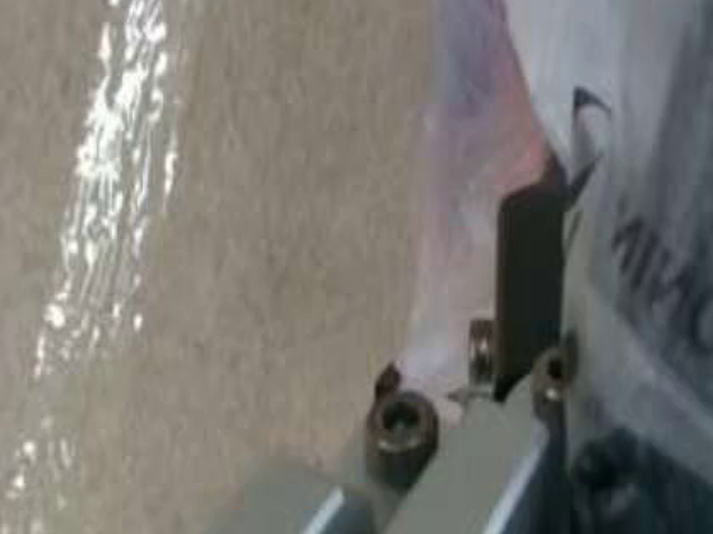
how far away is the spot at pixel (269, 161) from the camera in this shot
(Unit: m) 0.425 metres
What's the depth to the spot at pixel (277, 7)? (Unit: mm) 412 millimetres
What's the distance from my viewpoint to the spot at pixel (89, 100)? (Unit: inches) 16.5 inches
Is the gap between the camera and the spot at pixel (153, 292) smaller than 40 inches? Yes
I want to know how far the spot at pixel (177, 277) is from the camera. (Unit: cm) 43.3 centimetres
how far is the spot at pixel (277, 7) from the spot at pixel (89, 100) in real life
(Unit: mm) 93 millimetres
